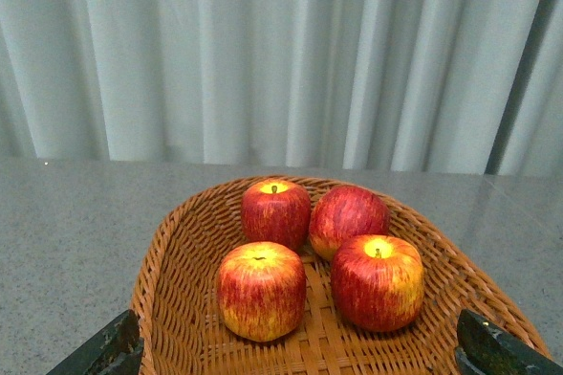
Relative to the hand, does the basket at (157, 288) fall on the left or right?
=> Left
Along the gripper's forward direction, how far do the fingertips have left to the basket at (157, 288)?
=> Approx. 127 millimeters
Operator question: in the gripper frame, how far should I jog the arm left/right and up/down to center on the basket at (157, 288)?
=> 76 millimeters left; 90 millimeters down
